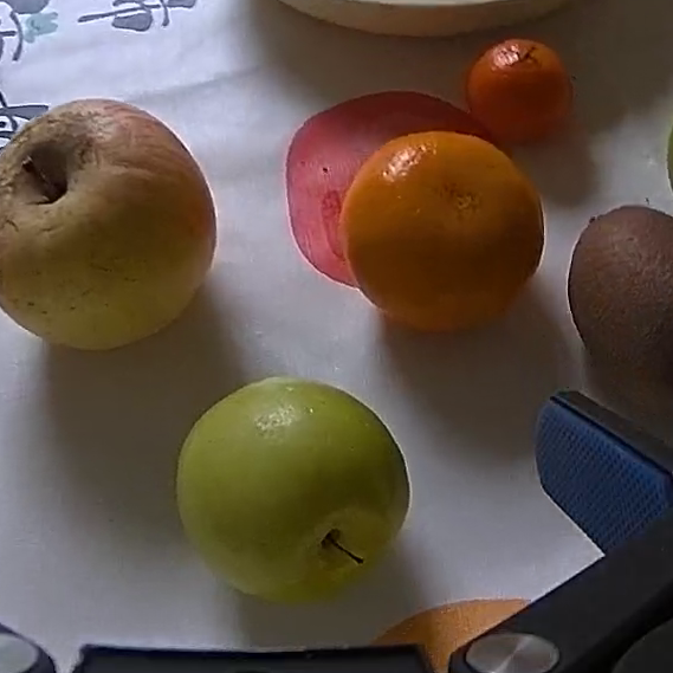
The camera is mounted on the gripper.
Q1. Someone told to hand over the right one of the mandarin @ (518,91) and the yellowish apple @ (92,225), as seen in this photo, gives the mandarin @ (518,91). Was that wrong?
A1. no

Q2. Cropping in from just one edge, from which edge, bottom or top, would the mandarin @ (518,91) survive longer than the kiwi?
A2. bottom

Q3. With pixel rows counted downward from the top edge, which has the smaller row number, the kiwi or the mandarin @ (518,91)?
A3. the mandarin

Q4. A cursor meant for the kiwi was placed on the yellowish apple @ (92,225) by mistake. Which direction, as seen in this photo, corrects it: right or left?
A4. right

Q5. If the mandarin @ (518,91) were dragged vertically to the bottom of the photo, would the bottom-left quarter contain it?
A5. no

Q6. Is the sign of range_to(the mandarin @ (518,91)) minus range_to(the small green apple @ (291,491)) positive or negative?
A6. positive

